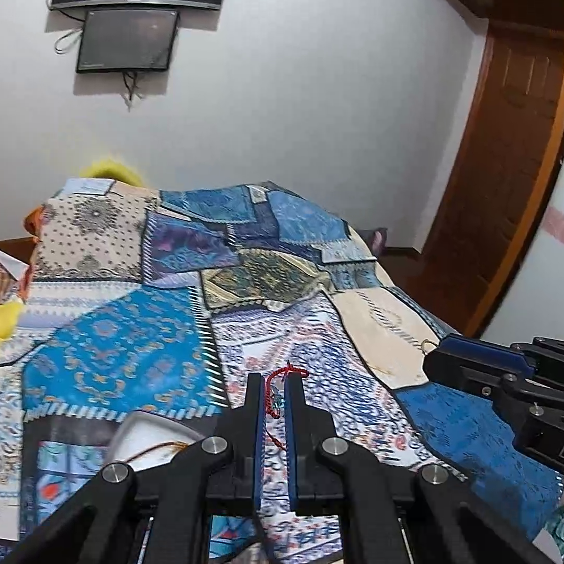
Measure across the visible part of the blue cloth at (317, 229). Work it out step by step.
Actual size ≈ 20.0 cm
Opposite edges: (273, 212), (343, 239)
Size in pixels = √((343 − 273)² + (239 − 212)²) = 75 px
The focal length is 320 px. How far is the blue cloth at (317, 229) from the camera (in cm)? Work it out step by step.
Depth = focal length × actual size ÷ size in pixels = 320 × 20.0 ÷ 75 = 85.3 cm
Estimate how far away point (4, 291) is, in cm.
67.0
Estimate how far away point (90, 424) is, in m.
0.247
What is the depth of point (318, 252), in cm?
74.2
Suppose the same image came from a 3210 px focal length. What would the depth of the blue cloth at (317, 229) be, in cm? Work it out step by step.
Depth = focal length × actual size ÷ size in pixels = 3210 × 20.0 ÷ 75 = 856.0 cm
